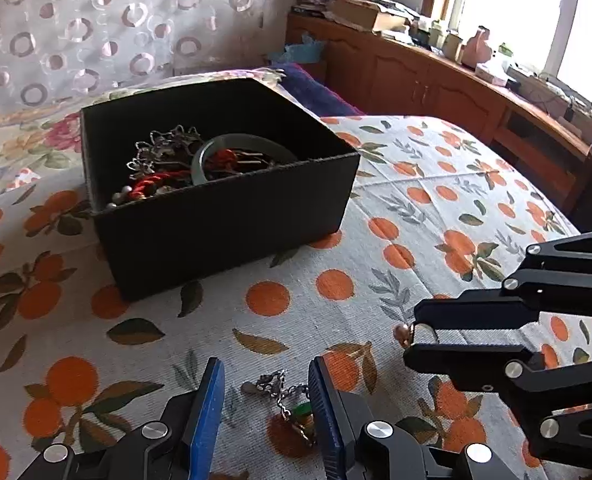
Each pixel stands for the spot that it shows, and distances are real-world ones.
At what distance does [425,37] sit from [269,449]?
77.86 inches

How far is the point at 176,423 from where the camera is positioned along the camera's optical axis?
0.073 meters

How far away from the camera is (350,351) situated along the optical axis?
0.148m

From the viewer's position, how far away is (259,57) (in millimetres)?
1963

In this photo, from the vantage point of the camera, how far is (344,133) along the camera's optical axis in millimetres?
306

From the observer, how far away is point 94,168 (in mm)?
164

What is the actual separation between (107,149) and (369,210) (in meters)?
0.184

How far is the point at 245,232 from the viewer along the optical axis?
15.7cm

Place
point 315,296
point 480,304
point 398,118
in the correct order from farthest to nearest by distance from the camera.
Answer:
point 398,118, point 315,296, point 480,304

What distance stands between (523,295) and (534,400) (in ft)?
0.175

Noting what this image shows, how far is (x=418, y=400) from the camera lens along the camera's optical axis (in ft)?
0.437

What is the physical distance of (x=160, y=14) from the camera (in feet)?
4.842

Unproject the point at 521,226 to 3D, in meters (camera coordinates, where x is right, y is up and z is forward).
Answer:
(0.210, 0.020, 0.262)

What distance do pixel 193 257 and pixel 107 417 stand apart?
82mm

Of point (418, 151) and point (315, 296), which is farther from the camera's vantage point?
point (418, 151)

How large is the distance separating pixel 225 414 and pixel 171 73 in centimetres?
211.1

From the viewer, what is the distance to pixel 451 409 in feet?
0.431

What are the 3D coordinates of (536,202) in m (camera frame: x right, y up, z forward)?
(0.274, 0.052, 0.309)

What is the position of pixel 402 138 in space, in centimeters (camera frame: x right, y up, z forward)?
(11.2, 10.9, 33.0)

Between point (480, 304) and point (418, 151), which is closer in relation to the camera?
point (480, 304)

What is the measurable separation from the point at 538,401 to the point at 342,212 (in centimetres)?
13.8

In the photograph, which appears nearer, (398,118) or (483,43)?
(398,118)

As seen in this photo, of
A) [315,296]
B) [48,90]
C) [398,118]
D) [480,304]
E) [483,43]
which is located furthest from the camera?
[48,90]
